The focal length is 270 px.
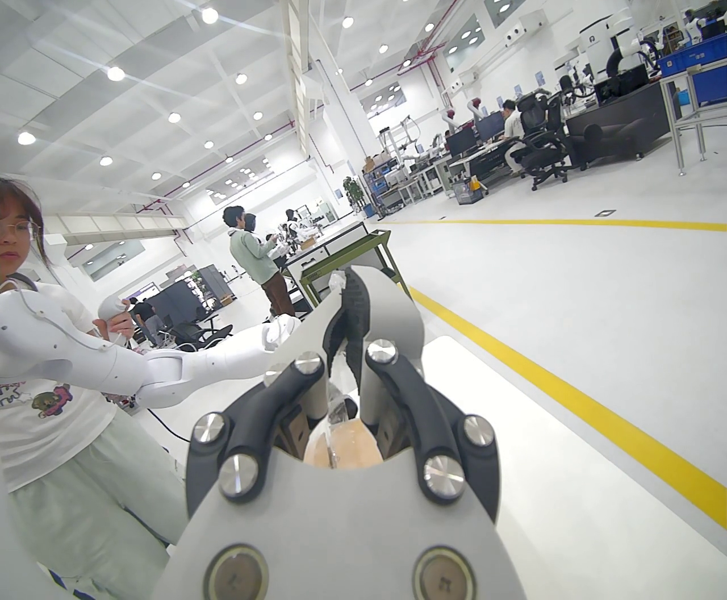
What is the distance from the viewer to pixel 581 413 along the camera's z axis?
0.939 meters

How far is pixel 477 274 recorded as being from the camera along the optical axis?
2.209 m

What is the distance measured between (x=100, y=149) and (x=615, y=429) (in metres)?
6.554

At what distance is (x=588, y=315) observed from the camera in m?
1.284

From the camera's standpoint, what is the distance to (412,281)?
107.33 inches

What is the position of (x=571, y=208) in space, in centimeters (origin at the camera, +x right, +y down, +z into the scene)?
(199.6, -73.5, 235.2)

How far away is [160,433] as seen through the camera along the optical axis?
2.494 meters

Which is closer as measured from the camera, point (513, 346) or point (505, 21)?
point (513, 346)

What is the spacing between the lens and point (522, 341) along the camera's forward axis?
1381mm

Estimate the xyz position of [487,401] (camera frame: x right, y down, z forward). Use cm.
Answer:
(27.1, 23.1, 53.5)

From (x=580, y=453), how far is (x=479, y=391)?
20.7cm

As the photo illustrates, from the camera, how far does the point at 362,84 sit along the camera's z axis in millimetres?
6152

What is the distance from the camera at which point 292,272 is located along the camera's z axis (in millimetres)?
2004

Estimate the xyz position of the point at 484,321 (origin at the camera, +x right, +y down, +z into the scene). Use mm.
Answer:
(818, 210, 1665)

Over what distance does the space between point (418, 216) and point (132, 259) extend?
5968 millimetres

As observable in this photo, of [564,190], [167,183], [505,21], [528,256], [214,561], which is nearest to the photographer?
[214,561]

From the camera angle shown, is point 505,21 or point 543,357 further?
point 505,21

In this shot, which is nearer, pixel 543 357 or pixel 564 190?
pixel 543 357

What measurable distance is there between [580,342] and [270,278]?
8.197 ft

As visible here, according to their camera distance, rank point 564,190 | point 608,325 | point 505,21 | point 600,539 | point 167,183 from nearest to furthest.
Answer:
1. point 600,539
2. point 608,325
3. point 564,190
4. point 505,21
5. point 167,183

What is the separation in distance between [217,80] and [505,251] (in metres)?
5.055

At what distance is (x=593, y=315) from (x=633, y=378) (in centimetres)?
42.3

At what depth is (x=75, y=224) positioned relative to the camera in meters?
4.734
